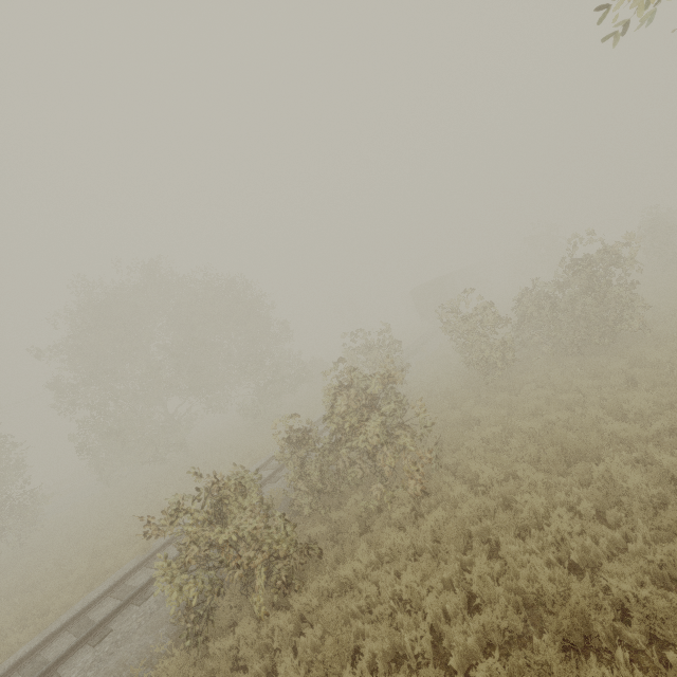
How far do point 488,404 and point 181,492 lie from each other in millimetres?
16028

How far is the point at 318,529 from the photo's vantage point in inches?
352

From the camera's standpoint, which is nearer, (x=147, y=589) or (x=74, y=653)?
(x=74, y=653)

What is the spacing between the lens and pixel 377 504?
29.8 ft

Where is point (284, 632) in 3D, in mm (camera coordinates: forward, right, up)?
(6395, -1029, -5545)

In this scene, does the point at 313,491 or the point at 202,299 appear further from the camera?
the point at 202,299

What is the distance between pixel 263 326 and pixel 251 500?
70.0ft

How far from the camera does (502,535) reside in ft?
22.1

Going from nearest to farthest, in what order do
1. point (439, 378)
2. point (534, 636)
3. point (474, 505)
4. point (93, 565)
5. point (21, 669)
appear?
1. point (534, 636)
2. point (474, 505)
3. point (21, 669)
4. point (93, 565)
5. point (439, 378)

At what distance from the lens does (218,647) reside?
6.62 metres

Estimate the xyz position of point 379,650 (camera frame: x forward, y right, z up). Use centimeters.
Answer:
(542, 65, -499)

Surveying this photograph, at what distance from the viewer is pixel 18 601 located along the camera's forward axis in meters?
13.3

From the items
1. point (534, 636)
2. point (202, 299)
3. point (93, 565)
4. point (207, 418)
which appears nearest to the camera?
point (534, 636)

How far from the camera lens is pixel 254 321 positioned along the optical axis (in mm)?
28406

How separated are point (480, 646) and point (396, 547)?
7.52 ft

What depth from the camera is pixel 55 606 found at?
433 inches

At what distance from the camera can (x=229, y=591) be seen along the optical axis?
27.2 feet

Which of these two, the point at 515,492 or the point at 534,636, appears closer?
the point at 534,636

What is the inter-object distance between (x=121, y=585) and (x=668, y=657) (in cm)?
1236

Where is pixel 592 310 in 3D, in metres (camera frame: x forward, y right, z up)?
(12.88, 9.68, 1.07)
